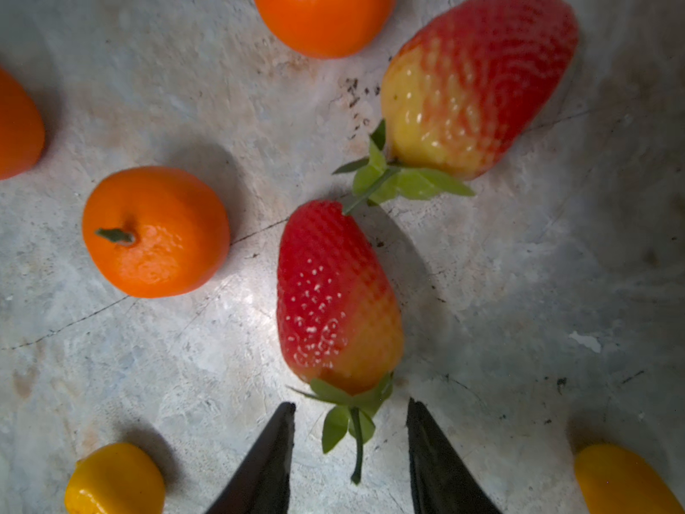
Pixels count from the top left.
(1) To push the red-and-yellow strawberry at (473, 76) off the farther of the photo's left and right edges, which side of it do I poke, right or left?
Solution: Right.
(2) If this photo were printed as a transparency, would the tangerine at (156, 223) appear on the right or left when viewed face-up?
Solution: Left.
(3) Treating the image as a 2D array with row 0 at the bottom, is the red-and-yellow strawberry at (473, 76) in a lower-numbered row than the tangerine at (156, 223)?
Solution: No.
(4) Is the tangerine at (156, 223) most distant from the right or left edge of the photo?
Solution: Right.
